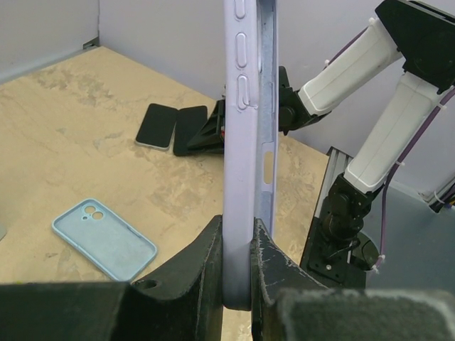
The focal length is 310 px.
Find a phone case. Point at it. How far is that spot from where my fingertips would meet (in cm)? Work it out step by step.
Where the fingertips would meet: at (238, 223), depth ≈ 14.8 cm
Phone case: at (89, 226), depth ≈ 46.9 cm
Forward = object depth - fingertip depth = 46.9 - 14.8 = 32.1 cm
Right of the fingertips ≈ -24.7 cm
Down from the fingertips ≈ 5.9 cm
Distance = √(forward² + right² + down²) = √(32.1² + (-24.7)² + 5.9²) = 40.9 cm
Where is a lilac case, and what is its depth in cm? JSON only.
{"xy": [251, 23], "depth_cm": 10.6}
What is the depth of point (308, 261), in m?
0.546
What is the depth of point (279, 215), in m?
0.614
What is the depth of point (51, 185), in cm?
50.2
